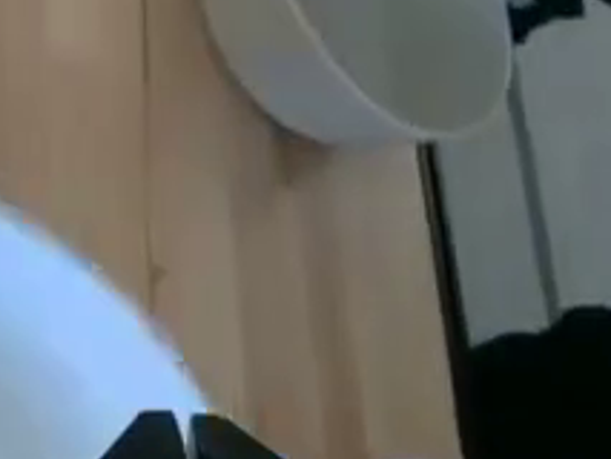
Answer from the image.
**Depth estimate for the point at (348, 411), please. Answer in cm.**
Its depth is about 43.0 centimetres.

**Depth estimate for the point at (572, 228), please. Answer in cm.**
Its depth is about 201.5 centimetres.

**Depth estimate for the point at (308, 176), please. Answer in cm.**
Its depth is about 45.5 centimetres.

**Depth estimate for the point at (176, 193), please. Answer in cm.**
Its depth is about 38.5 centimetres.

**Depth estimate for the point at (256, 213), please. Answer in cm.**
Its depth is about 41.9 centimetres.

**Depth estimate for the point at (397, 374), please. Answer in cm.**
Its depth is about 46.5 centimetres.

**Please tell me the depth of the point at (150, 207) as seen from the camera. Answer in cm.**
Roughly 37.2 centimetres.

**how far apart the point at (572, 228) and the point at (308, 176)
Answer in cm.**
approx 164.3 centimetres

